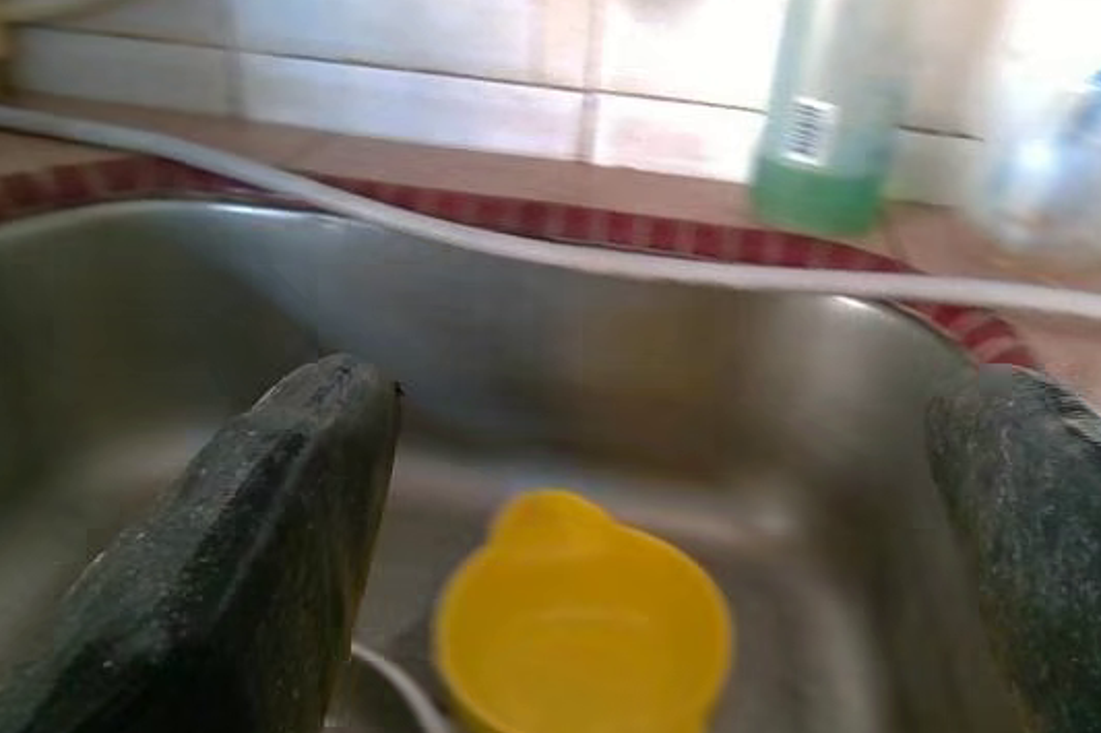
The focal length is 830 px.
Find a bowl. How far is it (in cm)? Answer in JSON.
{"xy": [579, 657], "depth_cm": 32.6}
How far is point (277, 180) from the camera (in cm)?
37.2
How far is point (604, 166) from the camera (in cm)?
43.6
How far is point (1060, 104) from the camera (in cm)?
32.9
